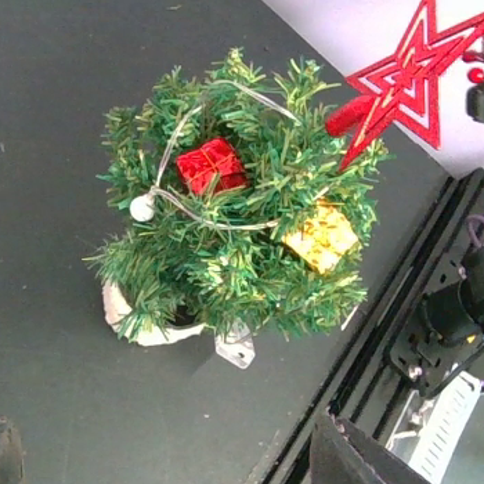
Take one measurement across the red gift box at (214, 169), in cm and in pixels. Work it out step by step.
Real span ~ 3.5 cm
Opposite edges: (185, 184), (239, 157)
Span in pixels = sqrt((239 - 185)**2 + (184 - 157)**2) = 60 px
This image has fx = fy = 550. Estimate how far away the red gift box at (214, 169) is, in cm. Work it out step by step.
Depth = focal length * real span / span in pixels = 550 * 3.5 / 60 = 32.1 cm
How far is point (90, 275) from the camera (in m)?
0.52
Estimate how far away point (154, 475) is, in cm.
46.0
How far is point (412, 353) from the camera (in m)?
0.60
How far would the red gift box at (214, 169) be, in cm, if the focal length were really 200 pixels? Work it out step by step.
Depth = focal length * real span / span in pixels = 200 * 3.5 / 60 = 11.7 cm
